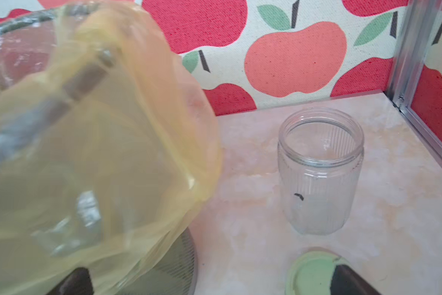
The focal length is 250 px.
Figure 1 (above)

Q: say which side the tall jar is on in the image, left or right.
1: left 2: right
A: 2
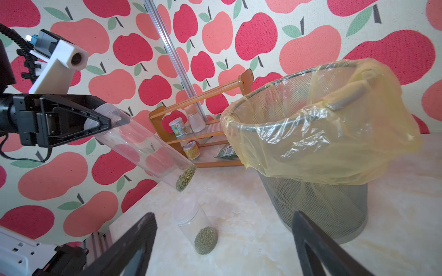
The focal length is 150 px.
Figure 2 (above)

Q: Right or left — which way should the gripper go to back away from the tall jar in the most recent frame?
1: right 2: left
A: 1
